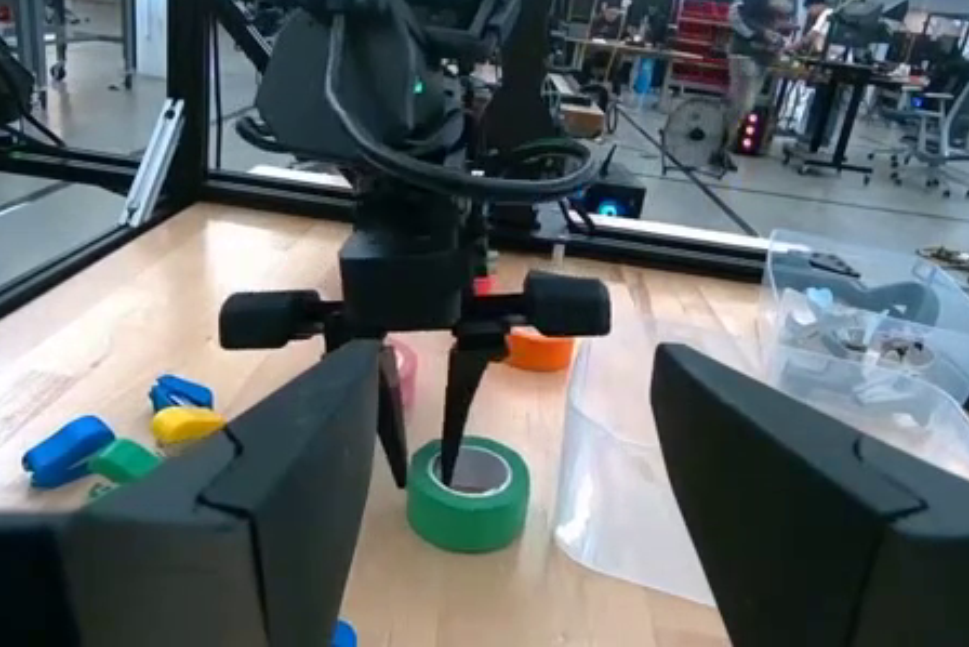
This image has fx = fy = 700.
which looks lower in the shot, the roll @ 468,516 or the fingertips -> The roll @ 468,516.
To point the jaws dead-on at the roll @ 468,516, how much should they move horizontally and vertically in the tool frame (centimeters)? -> 0.7 cm left, 17.3 cm down.
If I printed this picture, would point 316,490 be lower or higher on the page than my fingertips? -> Lower.
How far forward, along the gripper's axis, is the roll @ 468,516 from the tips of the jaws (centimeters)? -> Approx. 17.0 cm.
